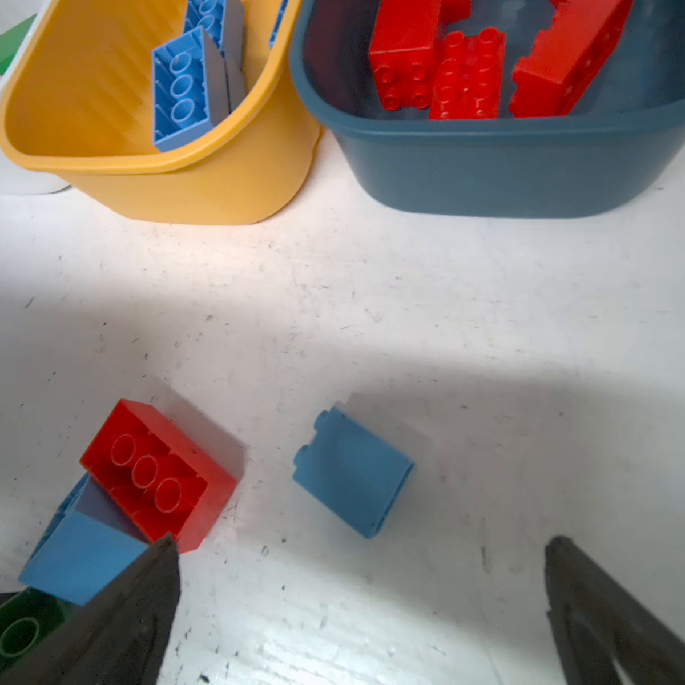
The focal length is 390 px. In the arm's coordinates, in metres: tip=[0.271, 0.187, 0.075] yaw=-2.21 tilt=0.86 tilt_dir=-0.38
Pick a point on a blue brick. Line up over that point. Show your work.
Blue brick: at (351, 469)
Where the gripper would land: (405, 530)
Gap right in the image: about -0.018 m
Gap up in the image: about 0.021 m
Image right, in the arm's axes = (cos(yaw), sin(yaw)) = (cos(-2.21), sin(-2.21)) = (-0.597, -0.803)
Image up, in the arm's axes = (-sin(yaw), cos(yaw)) = (0.803, -0.597)
Move = gap right * image right + gap up * image up = -0.018 * (-0.597, -0.803) + 0.021 * (0.803, -0.597) = (0.028, 0.002) m
Target = tip + move = (0.271, 0.187) + (0.028, 0.002) = (0.299, 0.189) m
Distance to move = sqrt(0.028^2 + 0.002^2) = 0.028 m
Lined up before the move (within 0.02 m)? 0.028 >= 0.02, so no
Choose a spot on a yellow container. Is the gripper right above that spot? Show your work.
Yellow container: at (77, 98)
Where the gripper would land: (405, 530)
Gap right in the image: about -0.180 m
Gap up in the image: about 0.219 m
Image right, in the arm's axes = (cos(yaw), sin(yaw)) = (cos(-2.21), sin(-2.21)) = (-0.597, -0.803)
Image up, in the arm's axes = (-sin(yaw), cos(yaw)) = (0.803, -0.597)
Move = gap right * image right + gap up * image up = -0.180 * (-0.597, -0.803) + 0.219 * (0.803, -0.597) = (0.283, 0.014) m
Target = tip + move = (0.271, 0.187) + (0.283, 0.014) = (0.554, 0.201) m
Distance to move = sqrt(0.283^2 + 0.014^2) = 0.283 m
Lined up (within 0.02 m)? 0.283 >= 0.02, so no
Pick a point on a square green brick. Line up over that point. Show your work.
Square green brick: at (1, 638)
Where the gripper would land: (405, 530)
Gap right in the image: about -0.165 m
Gap up in the image: about -0.039 m
Image right, in the arm's axes = (cos(yaw), sin(yaw)) = (cos(-2.21), sin(-2.21)) = (-0.597, -0.803)
Image up, in the arm's axes = (-sin(yaw), cos(yaw)) = (0.803, -0.597)
Move = gap right * image right + gap up * image up = -0.165 * (-0.597, -0.803) + (-0.039) * (0.803, -0.597) = (0.067, 0.156) m
Target = tip + move = (0.271, 0.187) + (0.067, 0.156) = (0.338, 0.343) m
Distance to move = sqrt(0.067^2 + 0.156^2) = 0.170 m
Lined up before the move (within 0.02 m)? 0.170 >= 0.02, so no
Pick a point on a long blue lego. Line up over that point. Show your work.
Long blue lego: at (188, 60)
Where the gripper would land: (405, 530)
Gap right in the image: about -0.097 m
Gap up in the image: about 0.213 m
Image right, in the arm's axes = (cos(yaw), sin(yaw)) = (cos(-2.21), sin(-2.21)) = (-0.597, -0.803)
Image up, in the arm's axes = (-sin(yaw), cos(yaw)) = (0.803, -0.597)
Move = gap right * image right + gap up * image up = -0.097 * (-0.597, -0.803) + 0.213 * (0.803, -0.597) = (0.229, -0.049) m
Target = tip + move = (0.271, 0.187) + (0.229, -0.049) = (0.500, 0.138) m
Distance to move = sqrt(0.229^2 + (-0.049)^2) = 0.234 m
Lined up before the move (within 0.02 m)? 0.234 >= 0.02, so no
